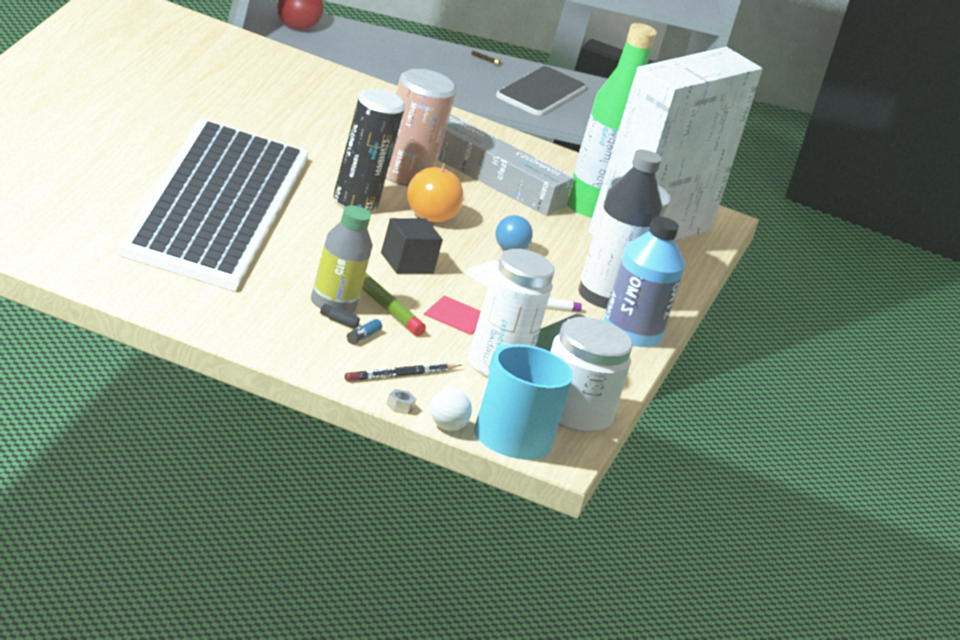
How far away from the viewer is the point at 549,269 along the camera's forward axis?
12.334 feet

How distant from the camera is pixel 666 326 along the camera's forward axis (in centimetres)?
400.5

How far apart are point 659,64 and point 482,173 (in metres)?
0.258

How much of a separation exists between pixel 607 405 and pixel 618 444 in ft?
0.161

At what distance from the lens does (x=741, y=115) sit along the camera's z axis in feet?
13.684

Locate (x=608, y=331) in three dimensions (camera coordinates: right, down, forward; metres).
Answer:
(0.132, 0.012, 3.745)

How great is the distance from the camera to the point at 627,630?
4741mm

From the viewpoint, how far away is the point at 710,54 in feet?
13.614

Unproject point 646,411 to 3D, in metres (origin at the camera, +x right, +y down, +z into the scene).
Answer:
(0.242, 0.133, 5.279)

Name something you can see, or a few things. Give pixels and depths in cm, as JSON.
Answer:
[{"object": "bottle", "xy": [621, 225], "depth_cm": 395.7}, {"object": "cube", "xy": [411, 246], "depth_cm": 393.8}]

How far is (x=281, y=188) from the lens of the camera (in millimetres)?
4031

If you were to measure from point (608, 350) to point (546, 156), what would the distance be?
2.131ft

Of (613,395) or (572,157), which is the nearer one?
(613,395)

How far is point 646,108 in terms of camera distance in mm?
4069

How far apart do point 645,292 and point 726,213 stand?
0.417 m

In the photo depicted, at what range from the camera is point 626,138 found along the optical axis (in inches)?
161.31

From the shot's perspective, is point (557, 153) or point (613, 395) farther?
point (557, 153)

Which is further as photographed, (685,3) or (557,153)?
(685,3)
